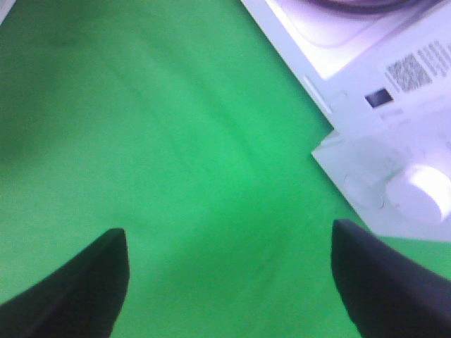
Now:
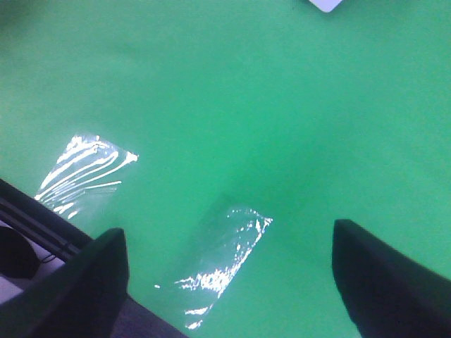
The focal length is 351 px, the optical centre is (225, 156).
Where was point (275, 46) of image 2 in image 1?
[309, 254]
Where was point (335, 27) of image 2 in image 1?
hidden
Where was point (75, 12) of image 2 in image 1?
[84, 160]
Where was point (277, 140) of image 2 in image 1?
out of view
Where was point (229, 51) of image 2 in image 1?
[254, 249]
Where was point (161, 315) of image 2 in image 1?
out of view
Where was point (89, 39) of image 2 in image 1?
[89, 198]
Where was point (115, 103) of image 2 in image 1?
hidden
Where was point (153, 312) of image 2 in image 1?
out of view
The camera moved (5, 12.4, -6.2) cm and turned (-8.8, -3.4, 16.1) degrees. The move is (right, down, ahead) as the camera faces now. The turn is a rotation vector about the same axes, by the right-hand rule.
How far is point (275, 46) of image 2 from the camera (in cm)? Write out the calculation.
In image 1: (309, 254)
Lens distortion: small
Corrected for the turn = (309, 254) rotated by (8.8, 3.4, -16.1) degrees = (345, 170)
Disparity in y = 170 - 46 = 124 px
Pixels from centre = 170 - 156 = 14 px
Depth = (focal length * move down - pixels from centre * move ahead) / disparity = (351 * 12.4 - 14 * (-6.2)) / 124 = (4352.4 - (-86.8)) / 124 = 4439.2 / 124 = 35.8 cm
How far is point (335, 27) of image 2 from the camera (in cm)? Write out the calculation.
In image 1: hidden, so can't triangulate
Depth ≈ 36.9 cm
